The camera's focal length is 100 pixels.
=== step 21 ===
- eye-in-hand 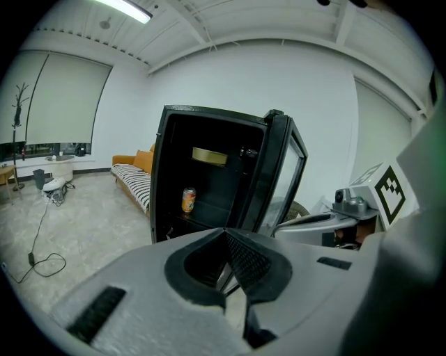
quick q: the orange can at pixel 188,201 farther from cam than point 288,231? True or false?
true

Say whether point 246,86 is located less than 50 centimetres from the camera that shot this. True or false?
false

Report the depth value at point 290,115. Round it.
Somewhere near 79 centimetres.

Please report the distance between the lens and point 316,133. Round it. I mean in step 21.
Depth: 74 centimetres.

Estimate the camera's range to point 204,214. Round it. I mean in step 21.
Estimated at 63 centimetres.

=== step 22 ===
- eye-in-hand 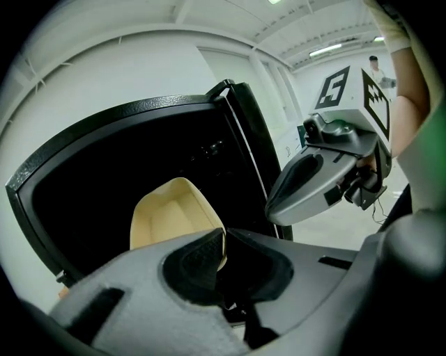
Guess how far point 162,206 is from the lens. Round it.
About 17 centimetres from the camera.

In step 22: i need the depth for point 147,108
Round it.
It's about 9 centimetres away.

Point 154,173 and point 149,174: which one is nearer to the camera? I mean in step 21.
Point 154,173 is closest.

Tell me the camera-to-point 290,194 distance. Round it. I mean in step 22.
Close to 9 centimetres.

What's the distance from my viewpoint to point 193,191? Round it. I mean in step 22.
I'd say 14 centimetres.

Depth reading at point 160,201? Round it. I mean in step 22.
Maybe 17 centimetres.

